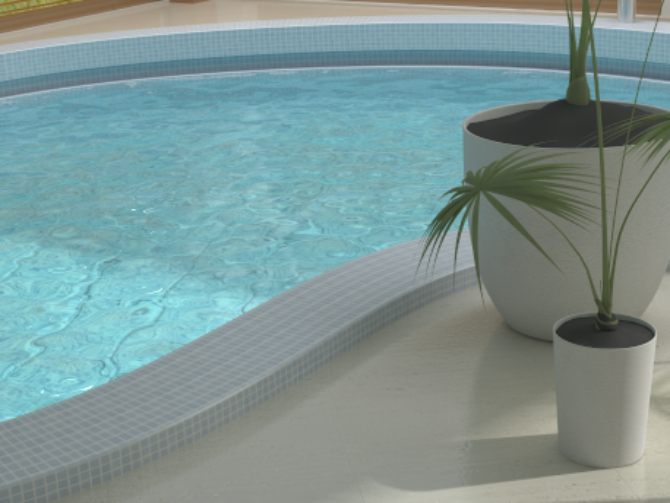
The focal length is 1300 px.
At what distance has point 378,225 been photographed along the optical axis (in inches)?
239

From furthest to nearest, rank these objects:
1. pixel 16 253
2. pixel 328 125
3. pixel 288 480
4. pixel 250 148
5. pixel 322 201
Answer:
1. pixel 328 125
2. pixel 250 148
3. pixel 322 201
4. pixel 16 253
5. pixel 288 480

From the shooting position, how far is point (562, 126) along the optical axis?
3.84m

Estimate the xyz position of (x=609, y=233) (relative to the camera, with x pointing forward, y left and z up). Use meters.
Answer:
(3.78, -0.78, 0.05)

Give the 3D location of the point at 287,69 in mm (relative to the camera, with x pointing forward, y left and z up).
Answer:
(9912, 366, 1392)

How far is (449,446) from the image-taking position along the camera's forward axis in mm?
3401

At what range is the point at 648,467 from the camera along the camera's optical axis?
327cm

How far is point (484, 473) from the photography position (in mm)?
3261

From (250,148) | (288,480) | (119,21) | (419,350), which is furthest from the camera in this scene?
(119,21)

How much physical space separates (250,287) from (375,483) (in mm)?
2212

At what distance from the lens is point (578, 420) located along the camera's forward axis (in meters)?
3.25

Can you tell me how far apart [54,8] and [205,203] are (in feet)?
17.5

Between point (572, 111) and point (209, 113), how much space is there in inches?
195

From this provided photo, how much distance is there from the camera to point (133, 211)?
647 centimetres

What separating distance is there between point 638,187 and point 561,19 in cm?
593

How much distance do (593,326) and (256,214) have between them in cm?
326

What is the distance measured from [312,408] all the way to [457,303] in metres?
0.92

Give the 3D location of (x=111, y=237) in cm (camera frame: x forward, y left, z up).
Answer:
(606, 105, 7)

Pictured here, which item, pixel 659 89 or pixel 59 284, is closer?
pixel 59 284

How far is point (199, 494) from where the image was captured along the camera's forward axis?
126 inches

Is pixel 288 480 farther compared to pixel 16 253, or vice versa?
pixel 16 253

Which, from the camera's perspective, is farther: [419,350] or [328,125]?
[328,125]

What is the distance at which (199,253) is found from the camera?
579 centimetres
